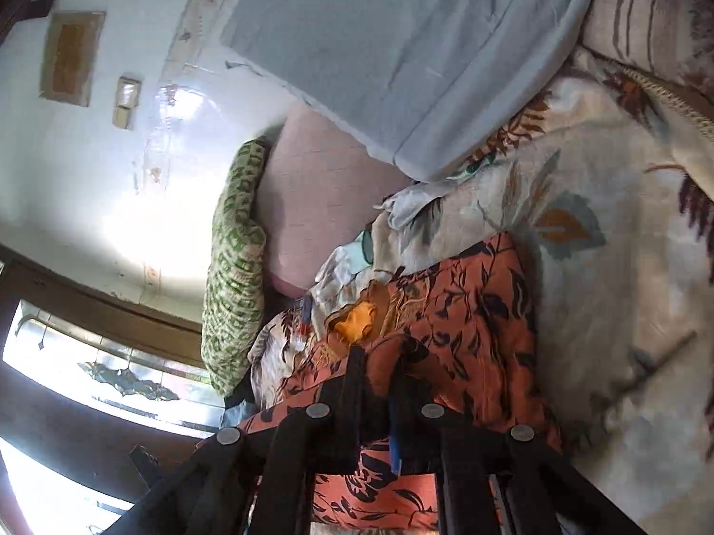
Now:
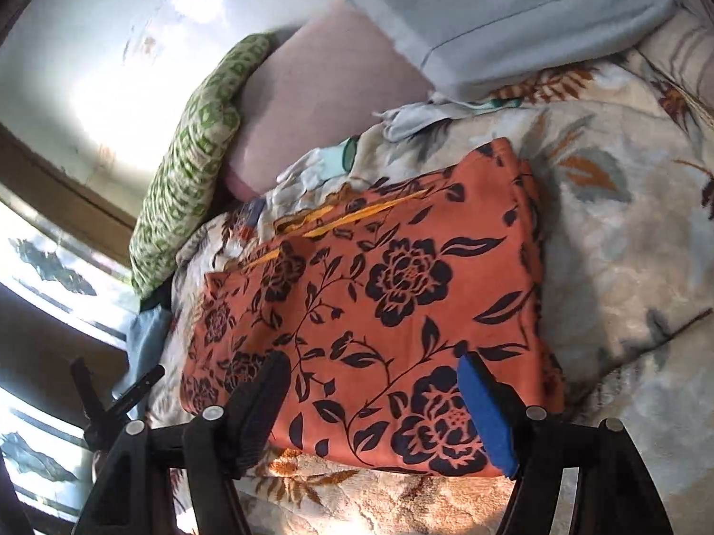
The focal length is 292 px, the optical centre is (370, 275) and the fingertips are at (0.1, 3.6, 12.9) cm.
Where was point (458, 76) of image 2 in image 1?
[426, 171]
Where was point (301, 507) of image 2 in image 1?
out of view
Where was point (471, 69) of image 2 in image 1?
[434, 160]
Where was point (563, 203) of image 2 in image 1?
[543, 266]
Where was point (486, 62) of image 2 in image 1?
[444, 146]
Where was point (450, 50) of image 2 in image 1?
[409, 150]
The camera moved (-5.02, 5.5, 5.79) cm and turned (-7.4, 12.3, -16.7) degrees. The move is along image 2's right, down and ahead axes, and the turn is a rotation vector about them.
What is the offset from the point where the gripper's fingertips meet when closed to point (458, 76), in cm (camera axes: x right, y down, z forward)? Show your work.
Same point in image 1: (426, 171)
Lens distortion: too large to triangulate
Depth ~ 21.5 cm
Right of the camera ~ 8.2 cm
Down from the camera ~ -18.5 cm
From the fingertips = (right, down, depth) - fingertips = (8.2, -18.5, 21.5) - (0.1, 3.6, 12.9) = (8.1, -22.1, 8.6) cm
Between the fingers? no
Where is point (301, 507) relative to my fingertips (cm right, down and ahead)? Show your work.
Same point in image 1: out of view, so can't triangulate
Depth ~ 19.8 cm
Right of the camera ~ -6.2 cm
Down from the camera ~ 21.2 cm
From the fingertips = (right, down, depth) - fingertips = (-6.2, 21.2, 19.8) - (0.1, 3.6, 12.9) = (-6.3, 17.6, 6.9) cm
Between the fingers? no
